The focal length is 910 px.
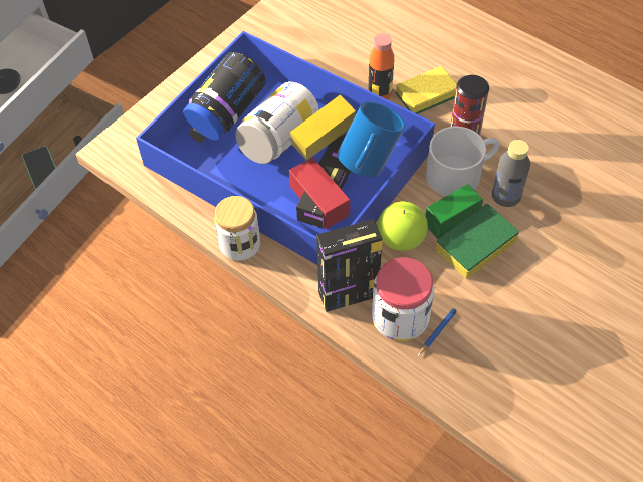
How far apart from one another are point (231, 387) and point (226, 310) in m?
0.205

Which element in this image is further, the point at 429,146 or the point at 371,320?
the point at 429,146

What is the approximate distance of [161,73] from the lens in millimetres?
2683

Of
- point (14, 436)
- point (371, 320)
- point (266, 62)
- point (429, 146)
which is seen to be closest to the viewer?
point (371, 320)

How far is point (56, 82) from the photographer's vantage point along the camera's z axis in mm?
2262

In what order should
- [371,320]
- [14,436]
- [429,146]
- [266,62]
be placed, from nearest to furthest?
[371,320] → [429,146] → [266,62] → [14,436]

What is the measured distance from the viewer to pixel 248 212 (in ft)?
4.600

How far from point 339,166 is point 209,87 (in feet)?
0.824

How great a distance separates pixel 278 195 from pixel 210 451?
2.523ft

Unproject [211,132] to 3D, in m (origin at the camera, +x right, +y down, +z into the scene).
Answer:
(-0.184, -0.183, 1.524)

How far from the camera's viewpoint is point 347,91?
1593 mm

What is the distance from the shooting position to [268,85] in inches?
65.82

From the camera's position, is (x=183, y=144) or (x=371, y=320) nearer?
(x=371, y=320)

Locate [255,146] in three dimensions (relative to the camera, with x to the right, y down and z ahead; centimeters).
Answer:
(-10.9, -15.8, 151.1)

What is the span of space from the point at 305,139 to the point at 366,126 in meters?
0.107

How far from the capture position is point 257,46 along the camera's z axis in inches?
65.04

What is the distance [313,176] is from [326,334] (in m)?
0.271

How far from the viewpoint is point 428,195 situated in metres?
1.533

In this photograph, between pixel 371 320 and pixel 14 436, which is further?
pixel 14 436

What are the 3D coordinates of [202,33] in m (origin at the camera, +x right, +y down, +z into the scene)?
(-0.363, -0.633, 2.772)

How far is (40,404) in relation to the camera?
6.925 ft

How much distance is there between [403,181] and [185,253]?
0.952m

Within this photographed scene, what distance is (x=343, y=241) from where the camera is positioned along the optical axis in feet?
4.217
